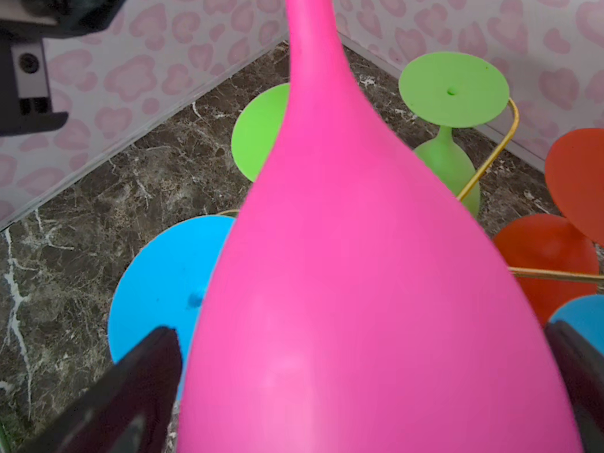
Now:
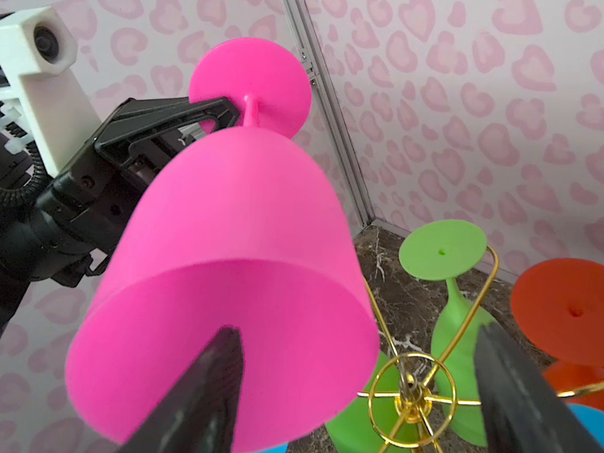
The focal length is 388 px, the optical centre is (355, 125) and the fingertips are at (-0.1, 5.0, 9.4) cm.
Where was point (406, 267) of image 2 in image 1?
[407, 101]
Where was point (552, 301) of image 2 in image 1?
[588, 175]
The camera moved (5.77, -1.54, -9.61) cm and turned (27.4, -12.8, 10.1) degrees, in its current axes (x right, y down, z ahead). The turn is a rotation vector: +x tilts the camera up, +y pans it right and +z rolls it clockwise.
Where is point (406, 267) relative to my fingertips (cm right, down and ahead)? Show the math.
In image 1: (407, 101)
Lens distortion: small
Corrected for the turn = (407, 101) rotated by (-27.4, 12.8, -10.1) degrees = (522, 282)
Disparity in x = 522 - 406 = 116 px
Pixels from centre = 522 - 355 = 167 px
Depth = (focal length * move right - pixels from centre * move ahead) / disparity = (388 * 5.77 - 167 * (-9.61)) / 116 = (2238.76 - (-1604.87)) / 116 = 3843.63 / 116 = 33.1 cm
Right of the camera ≈ 4.3 cm
Down from the camera ≈ 11.3 cm
From the fingertips = (right, down, depth) - fingertips = (4.3, 11.3, 33.1) - (-0.1, 5.0, 9.4) = (4.4, 6.3, 23.7) cm
Would the fingertips close on that exact spot? no
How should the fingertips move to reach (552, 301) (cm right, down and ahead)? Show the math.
In image 1: (588, 175)
Lens distortion: small
Corrected for the turn = (588, 175) rotated by (-27.4, 12.8, -10.1) degrees = (823, 355)
Disparity in x = 823 - 552 = 271 px
Pixels from centre = 823 - 355 = 468 px
Depth = (focal length * move right - pixels from centre * move ahead) / disparity = (388 * 5.77 - 468 * (-9.61)) / 271 = (2238.76 - (-4497.48)) / 271 = 6736.24 / 271 = 24.9 cm
Right of the camera ≈ 12.7 cm
Down from the camera ≈ 10.6 cm
From the fingertips = (right, down, depth) - fingertips = (12.7, 10.6, 24.9) - (-0.1, 5.0, 9.4) = (12.8, 5.6, 15.5) cm
Would the fingertips close on that exact spot? no
